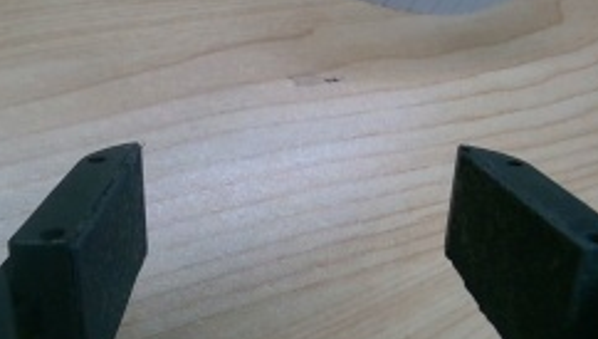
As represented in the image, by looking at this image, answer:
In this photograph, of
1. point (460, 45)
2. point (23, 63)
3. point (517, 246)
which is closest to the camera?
point (517, 246)

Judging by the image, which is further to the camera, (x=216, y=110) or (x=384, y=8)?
(x=384, y=8)

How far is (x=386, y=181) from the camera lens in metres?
0.166

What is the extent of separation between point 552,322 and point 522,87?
0.505 feet

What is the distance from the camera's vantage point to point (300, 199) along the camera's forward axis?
151 mm

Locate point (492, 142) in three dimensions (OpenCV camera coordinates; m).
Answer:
(0.066, -0.010, 0.191)

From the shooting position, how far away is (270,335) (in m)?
0.130

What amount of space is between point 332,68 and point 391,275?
0.232 ft

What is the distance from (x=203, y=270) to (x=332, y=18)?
0.106 meters

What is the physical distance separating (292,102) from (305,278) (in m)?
0.056

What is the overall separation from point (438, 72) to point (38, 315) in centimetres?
16.5

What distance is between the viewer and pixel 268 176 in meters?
0.151

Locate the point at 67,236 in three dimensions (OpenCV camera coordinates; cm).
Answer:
(-2.9, 0.8, 6.6)

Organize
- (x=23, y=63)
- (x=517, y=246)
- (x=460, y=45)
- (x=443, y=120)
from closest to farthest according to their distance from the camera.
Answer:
(x=517, y=246)
(x=23, y=63)
(x=443, y=120)
(x=460, y=45)

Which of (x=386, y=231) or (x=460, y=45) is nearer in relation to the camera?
(x=386, y=231)

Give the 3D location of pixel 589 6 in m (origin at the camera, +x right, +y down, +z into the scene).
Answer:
(0.134, -0.076, 0.259)

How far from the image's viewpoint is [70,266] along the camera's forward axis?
6.5 centimetres

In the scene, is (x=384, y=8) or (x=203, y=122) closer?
(x=203, y=122)

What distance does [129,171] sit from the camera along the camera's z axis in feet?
0.287

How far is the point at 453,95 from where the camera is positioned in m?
0.195

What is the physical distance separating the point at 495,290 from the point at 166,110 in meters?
0.098

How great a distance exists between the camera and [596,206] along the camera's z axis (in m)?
0.194

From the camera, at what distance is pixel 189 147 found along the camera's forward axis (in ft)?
0.479
